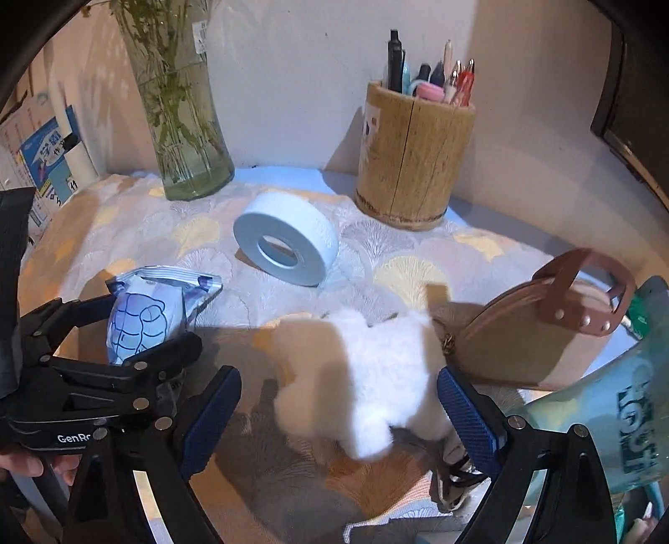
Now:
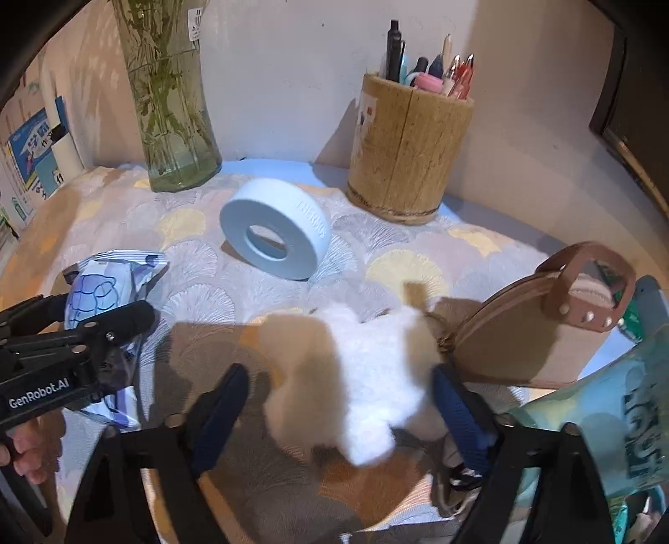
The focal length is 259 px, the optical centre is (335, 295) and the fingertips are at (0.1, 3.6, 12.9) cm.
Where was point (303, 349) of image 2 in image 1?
[312, 351]
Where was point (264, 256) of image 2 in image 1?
[276, 264]
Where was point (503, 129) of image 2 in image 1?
[507, 132]
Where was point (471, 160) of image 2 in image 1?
[477, 164]
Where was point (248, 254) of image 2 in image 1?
[260, 261]
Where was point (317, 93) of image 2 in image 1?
[324, 103]
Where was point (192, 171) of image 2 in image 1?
[206, 179]
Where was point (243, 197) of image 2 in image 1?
[254, 210]
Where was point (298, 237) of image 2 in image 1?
[307, 247]
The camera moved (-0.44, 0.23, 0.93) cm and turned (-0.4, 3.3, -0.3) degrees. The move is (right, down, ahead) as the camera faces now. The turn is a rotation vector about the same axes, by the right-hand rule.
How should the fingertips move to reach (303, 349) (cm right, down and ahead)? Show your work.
Same point in image 1: (312, 351)
Lens distortion: small
With the camera's turn undone = (312, 351) rotated by (0.4, -3.3, 0.3) degrees = (297, 349)
Disparity in x = 297 - 303 = -6 px, too small to triangulate
Depth ≈ 12.1 cm
Right of the camera = (x - centre x) * depth / focal length = (303 - 335) * 12.1 / 259 = -1.5 cm
Down from the camera = (y - centre y) * depth / focal length = (349 - 295) * 12.1 / 259 = 2.5 cm
Offset = (right, down, depth) - fingertips = (-1.5, 2.5, 12.1) - (0.1, 3.6, 12.9) = (-1.6, -1.1, -0.8) cm
Between the fingers? maybe
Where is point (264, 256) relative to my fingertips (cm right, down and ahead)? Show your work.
Same point in image 1: (276, 264)
Lens distortion: small
With the camera's turn undone = (276, 264) rotated by (0.4, -3.3, 0.3) degrees = (260, 261)
Disparity in y = 261 - 256 = 5 px, too small to triangulate
Depth ≈ 15.4 cm
Right of the camera ≈ -4.4 cm
Down from the camera ≈ -2.4 cm
Offset = (right, down, depth) - fingertips = (-4.4, -2.4, 15.4) - (0.1, 3.6, 12.9) = (-4.5, -6.0, 2.5) cm
Between the fingers? no
